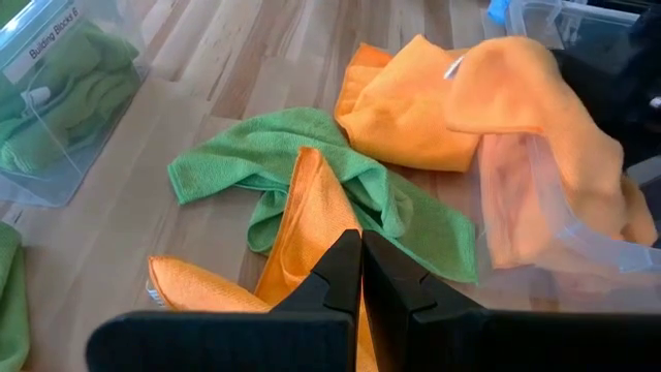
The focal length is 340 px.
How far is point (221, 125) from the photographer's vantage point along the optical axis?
1.252 feet

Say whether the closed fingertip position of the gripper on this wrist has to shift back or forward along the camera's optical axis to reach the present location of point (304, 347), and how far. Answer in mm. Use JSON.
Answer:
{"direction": "back", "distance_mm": 75}

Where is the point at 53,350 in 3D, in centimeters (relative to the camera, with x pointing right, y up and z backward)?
(-21.4, -12.4, -25.4)

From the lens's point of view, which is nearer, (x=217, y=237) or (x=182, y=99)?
(x=217, y=237)

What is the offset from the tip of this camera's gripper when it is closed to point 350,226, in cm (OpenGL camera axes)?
(0.5, -1.4, -18.2)

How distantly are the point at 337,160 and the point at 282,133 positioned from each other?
6.9cm

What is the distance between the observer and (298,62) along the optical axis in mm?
448

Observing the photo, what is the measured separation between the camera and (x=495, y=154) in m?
0.317

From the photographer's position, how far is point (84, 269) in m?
0.286

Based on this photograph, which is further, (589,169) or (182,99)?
(182,99)

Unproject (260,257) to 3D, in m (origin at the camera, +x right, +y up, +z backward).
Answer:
(-0.066, -0.063, -0.307)

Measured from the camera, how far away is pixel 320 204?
0.295 m

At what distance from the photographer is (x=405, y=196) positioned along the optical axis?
1.018 feet

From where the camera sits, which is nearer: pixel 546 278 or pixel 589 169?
pixel 589 169

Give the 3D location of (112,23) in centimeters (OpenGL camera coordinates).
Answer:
(-21.6, 16.2, -32.4)

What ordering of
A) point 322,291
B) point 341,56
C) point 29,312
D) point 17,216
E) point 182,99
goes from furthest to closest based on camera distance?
point 341,56, point 182,99, point 17,216, point 29,312, point 322,291

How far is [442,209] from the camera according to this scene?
33.7 cm

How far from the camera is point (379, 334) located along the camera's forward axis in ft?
0.261

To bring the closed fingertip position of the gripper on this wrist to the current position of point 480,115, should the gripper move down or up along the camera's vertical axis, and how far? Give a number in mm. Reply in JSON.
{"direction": "up", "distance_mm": 68}

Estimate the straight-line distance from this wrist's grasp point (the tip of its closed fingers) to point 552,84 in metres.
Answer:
0.174

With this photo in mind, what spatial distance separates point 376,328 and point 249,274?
23.6 centimetres

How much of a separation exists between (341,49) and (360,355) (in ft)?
1.288

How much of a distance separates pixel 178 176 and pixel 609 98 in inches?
13.49

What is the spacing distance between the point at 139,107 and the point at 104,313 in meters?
0.228

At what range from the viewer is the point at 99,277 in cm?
28.4

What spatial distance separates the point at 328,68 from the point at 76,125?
29.1cm

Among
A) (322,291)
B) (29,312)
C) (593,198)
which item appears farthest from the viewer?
(29,312)
